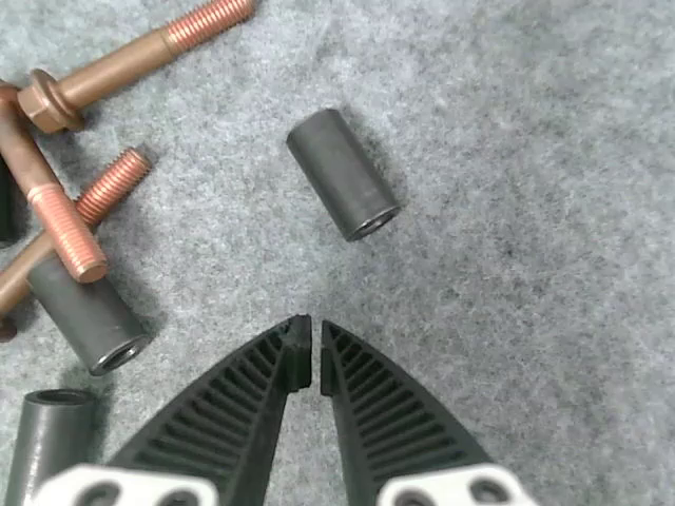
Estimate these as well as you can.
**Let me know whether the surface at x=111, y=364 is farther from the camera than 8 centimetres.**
yes

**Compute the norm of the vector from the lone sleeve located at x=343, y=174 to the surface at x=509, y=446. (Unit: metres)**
My estimate is 0.087 metres.

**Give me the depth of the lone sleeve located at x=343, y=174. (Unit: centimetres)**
12.8 centimetres from the camera.

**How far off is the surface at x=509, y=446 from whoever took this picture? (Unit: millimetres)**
Approximately 131 millimetres.

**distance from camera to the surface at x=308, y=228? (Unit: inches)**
Maybe 5.6 inches.

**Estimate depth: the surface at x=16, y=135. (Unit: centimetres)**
It's roughly 13.9 centimetres from the lens.

